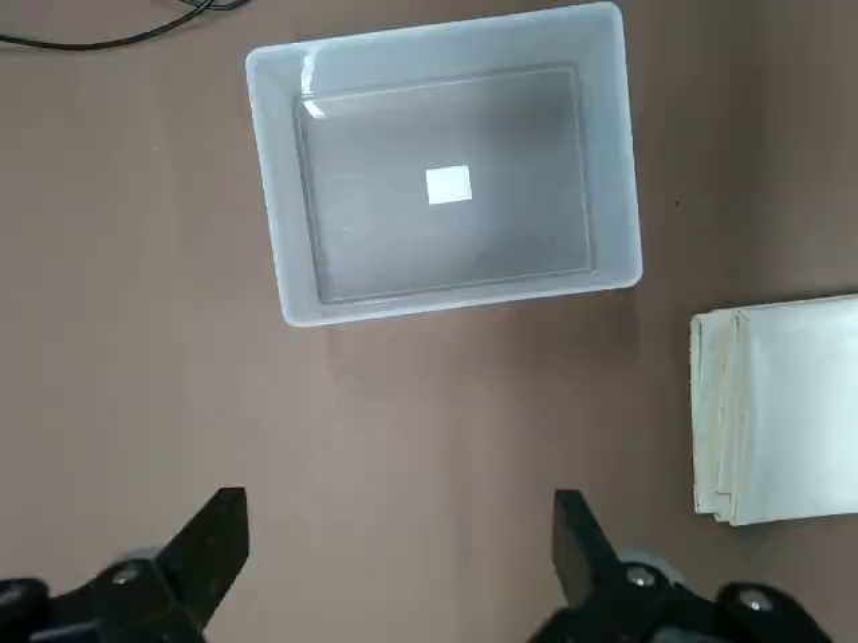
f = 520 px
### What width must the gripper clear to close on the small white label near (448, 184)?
4.6 centimeters

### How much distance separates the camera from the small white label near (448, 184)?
55.3 centimeters

